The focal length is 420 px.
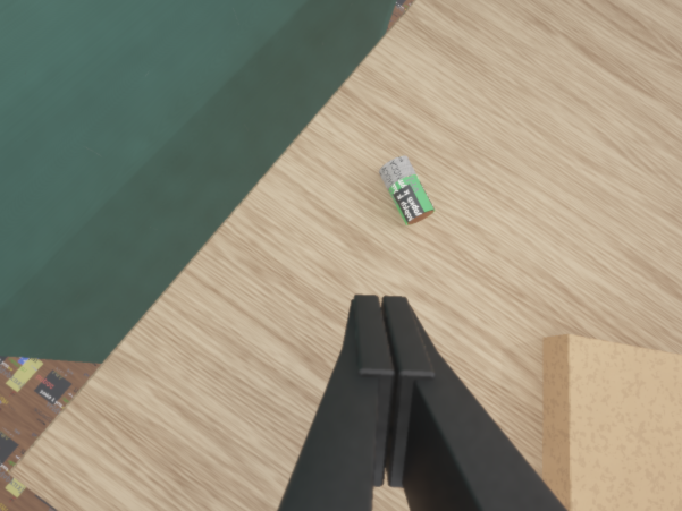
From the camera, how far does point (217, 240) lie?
12.31 inches

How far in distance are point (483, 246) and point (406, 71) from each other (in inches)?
6.97

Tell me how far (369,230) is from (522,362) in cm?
15.8

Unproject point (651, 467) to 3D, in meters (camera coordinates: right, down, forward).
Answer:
(0.214, 0.146, 0.287)

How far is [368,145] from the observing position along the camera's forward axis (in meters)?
0.357

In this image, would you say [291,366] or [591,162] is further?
[591,162]

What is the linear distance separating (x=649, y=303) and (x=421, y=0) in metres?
0.352

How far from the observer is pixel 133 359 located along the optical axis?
28.0 cm

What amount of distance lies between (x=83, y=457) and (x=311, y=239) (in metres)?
0.208

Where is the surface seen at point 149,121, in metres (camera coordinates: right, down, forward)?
(-0.198, -0.138, 0.428)

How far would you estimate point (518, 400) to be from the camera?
1.038 feet

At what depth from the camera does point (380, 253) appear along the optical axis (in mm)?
332

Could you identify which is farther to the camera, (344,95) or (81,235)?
(81,235)

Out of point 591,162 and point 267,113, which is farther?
point 267,113

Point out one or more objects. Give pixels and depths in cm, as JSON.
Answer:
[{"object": "battery", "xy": [406, 190], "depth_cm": 32.3}, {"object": "box", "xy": [622, 434], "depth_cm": 29.0}]

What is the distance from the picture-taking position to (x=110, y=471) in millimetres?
260

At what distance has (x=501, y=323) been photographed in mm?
332

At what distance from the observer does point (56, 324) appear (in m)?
0.510
